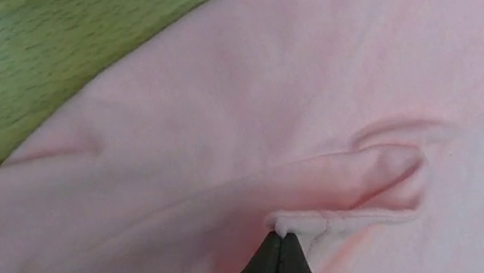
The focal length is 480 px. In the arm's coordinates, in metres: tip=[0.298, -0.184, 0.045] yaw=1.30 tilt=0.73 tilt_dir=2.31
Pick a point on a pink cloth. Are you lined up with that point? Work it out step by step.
Pink cloth: at (439, 93)
Where the gripper would land if lowered vertically: (253, 219)
Error right in the image ≈ 0.082 m
Error up in the image ≈ 0.041 m
Image right, in the arm's axes = (cos(yaw), sin(yaw)) = (cos(1.30), sin(1.30)) = (0.267, 0.964)
Image up, in the arm's axes = (-sin(yaw), cos(yaw)) = (-0.964, 0.267)
Move = error right × image right + error up × image up = 0.082 × (0.267, 0.964) + 0.041 × (-0.964, 0.267) = (-0.018, 0.090) m
New position = tip + move = (0.298, -0.184) + (-0.018, 0.090) = (0.280, -0.094) m
Length of the move = √((-0.018)² + 0.090²) = 0.092 m
Lined up (within 0.02 m)? 0.092 ≥ 0.02, so no
